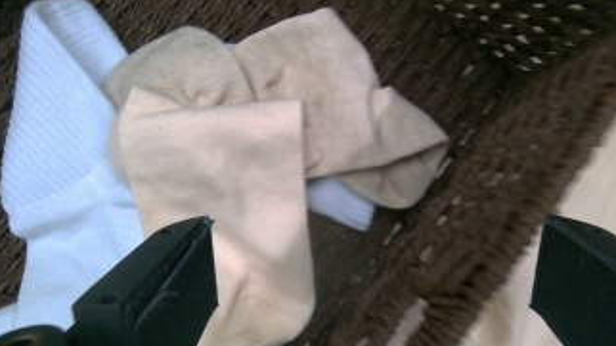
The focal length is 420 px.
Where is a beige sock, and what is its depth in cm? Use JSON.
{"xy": [381, 142], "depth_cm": 20.8}
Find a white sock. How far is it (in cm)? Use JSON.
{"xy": [67, 201], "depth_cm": 19.6}
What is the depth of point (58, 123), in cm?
18.9
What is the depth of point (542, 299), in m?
0.094
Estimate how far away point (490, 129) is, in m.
0.213
